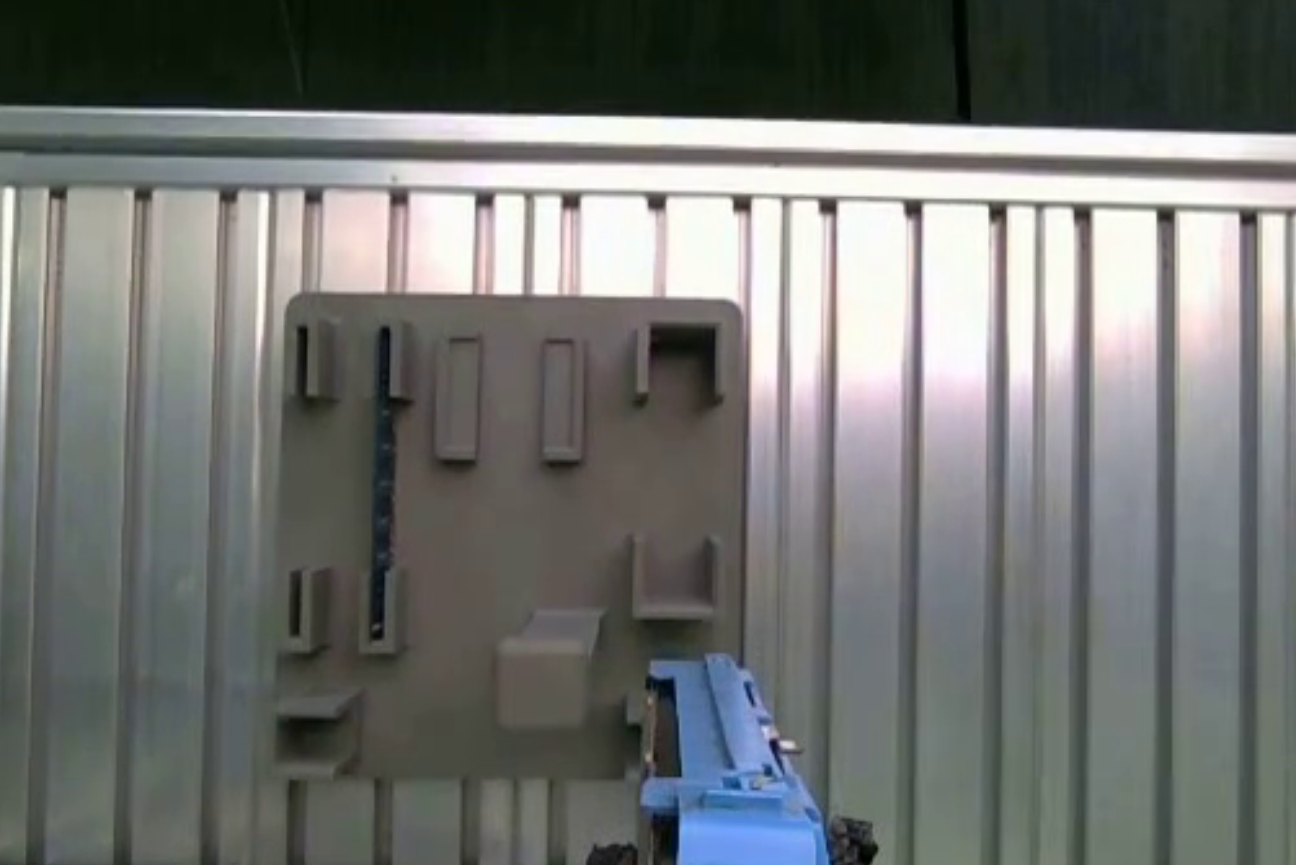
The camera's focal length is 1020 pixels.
Input: Is the grey holder plate small enough across to fit a 20 inches opening? True or false?
Output: true
Input: depth from camera for the grey holder plate
Measure in inches. No need to be exact.
Output: 18 inches
